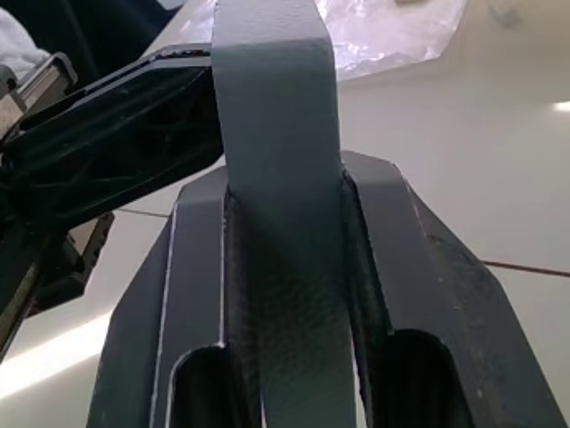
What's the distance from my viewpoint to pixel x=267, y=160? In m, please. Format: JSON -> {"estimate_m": 0.086}
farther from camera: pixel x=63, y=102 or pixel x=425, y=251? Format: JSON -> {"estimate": "pixel x=63, y=102"}
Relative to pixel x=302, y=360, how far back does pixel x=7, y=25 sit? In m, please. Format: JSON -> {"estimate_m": 0.710}
